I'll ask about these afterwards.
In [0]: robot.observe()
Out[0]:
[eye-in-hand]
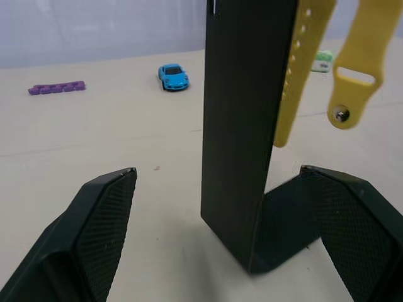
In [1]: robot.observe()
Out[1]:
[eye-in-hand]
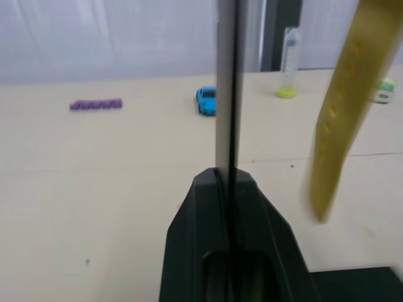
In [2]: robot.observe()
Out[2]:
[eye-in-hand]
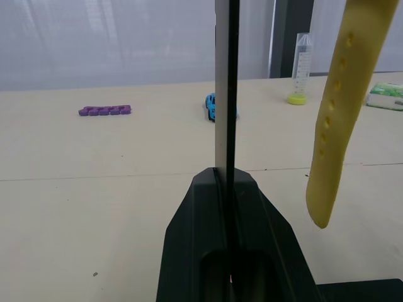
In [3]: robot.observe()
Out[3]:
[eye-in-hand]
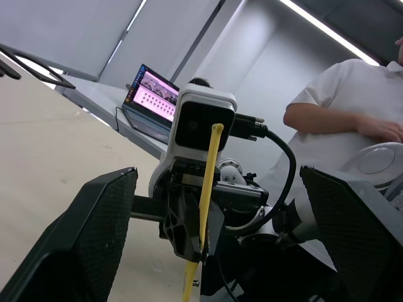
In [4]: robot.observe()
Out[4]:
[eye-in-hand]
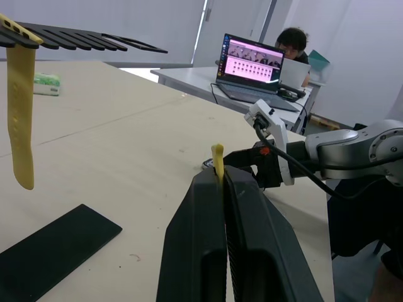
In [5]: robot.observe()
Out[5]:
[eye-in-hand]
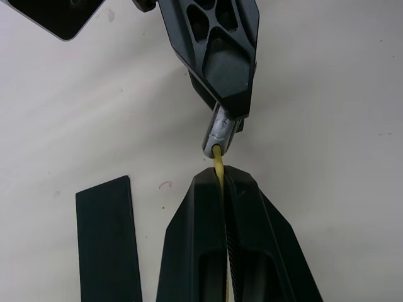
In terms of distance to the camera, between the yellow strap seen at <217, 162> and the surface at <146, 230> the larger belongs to the surface at <146, 230>.
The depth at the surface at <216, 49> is eight centimetres.
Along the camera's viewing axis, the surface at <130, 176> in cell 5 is twenty-one centimetres out.
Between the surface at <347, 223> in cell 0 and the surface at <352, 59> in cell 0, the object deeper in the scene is the surface at <352, 59> in cell 0.
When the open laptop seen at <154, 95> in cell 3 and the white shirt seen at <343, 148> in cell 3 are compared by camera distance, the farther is the open laptop.
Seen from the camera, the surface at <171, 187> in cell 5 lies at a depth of nineteen centimetres.
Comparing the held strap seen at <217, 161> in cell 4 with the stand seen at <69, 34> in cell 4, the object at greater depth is the stand.
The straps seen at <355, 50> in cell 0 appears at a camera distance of thirteen centimetres.
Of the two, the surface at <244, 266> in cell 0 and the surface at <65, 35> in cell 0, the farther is the surface at <65, 35> in cell 0.
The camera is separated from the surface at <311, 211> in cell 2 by eleven centimetres.
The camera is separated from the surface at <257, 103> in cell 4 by thirty-two centimetres.
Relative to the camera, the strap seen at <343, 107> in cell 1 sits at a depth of nine centimetres.
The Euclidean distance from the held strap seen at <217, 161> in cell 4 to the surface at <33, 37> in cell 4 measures eleven centimetres.
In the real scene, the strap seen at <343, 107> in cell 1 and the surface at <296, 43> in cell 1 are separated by forty centimetres, point to point.
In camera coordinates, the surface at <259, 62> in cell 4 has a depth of one hundred forty-six centimetres.
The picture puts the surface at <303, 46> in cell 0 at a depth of eleven centimetres.
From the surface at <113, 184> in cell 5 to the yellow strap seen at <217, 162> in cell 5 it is fourteen centimetres.
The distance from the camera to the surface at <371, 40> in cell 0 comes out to twelve centimetres.
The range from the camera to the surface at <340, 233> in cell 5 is thirteen centimetres.
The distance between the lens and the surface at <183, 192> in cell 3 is seventeen centimetres.
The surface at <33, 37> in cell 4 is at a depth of eleven centimetres.
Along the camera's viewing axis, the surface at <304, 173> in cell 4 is thirty-one centimetres out.
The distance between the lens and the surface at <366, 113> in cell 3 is seventy-eight centimetres.
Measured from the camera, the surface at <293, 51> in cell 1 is forty-four centimetres away.
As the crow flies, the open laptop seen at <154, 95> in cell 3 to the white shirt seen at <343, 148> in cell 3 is one hundred eight centimetres.
